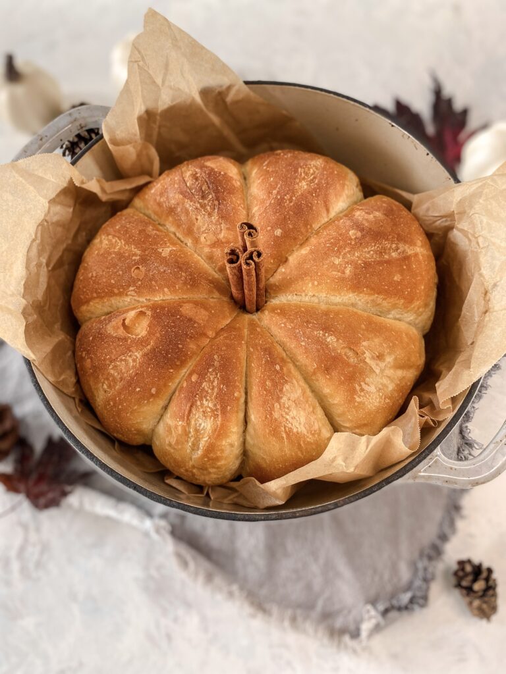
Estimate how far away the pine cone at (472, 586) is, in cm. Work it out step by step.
Opposite edges: (475, 562), (475, 617)
True span: about 4.0 cm
Apparent span = 617 - 562 = 55 px
Focal length: about 680 px
Distance from the camera = focal length * true span / apparent span = 680 * 4.0 / 55 = 49.5 cm
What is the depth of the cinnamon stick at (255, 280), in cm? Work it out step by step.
Opposite edges: (250, 249), (256, 312)
True span: about 3.3 cm
Apparent span = sqrt((256 - 250)^2 + (312 - 249)^2) = 63 px
Distance from the camera = focal length * true span / apparent span = 680 * 3.3 / 63 = 35.6 cm
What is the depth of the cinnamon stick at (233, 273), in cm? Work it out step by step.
Opposite edges: (234, 246), (238, 305)
True span: about 3.1 cm
Apparent span = sqrt((238 - 234)^2 + (305 - 246)^2) = 59 px
Distance from the camera = focal length * true span / apparent span = 680 * 3.1 / 59 = 35.7 cm
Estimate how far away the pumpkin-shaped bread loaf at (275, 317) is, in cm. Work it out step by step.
Opposite edges: (71, 303), (436, 303)
True span: about 20.6 cm
Apparent span = 436 - 71 = 365 px
Distance from the camera = focal length * true span / apparent span = 680 * 20.6 / 365 = 38.4 cm
